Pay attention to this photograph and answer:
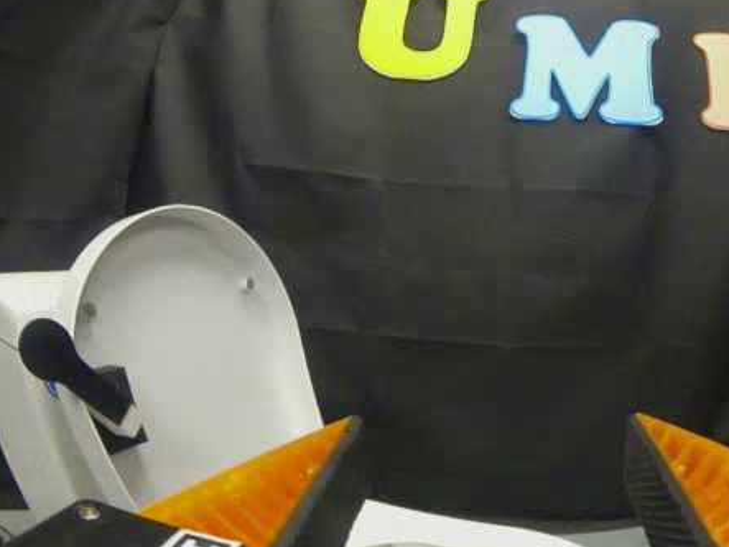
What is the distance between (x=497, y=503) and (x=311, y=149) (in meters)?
1.06

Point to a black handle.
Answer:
[78,376]

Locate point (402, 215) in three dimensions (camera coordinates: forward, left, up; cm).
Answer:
(118.9, -8.3, 14.7)

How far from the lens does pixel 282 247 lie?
1.24 meters

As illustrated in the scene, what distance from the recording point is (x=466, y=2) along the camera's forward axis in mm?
1175

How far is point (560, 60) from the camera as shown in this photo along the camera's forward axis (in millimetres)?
1124

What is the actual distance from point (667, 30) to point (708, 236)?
2.042ft

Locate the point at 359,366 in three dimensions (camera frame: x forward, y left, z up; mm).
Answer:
(1220, 19, -242)

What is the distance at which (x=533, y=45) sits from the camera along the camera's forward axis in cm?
113.7

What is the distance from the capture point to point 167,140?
1248mm

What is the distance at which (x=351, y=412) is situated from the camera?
4.049 ft

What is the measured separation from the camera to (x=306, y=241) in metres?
1.23

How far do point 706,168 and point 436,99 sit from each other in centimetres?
67.3

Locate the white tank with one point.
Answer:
(12, 376)

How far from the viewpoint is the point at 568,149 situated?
111.7 centimetres

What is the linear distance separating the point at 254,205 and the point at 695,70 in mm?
1147
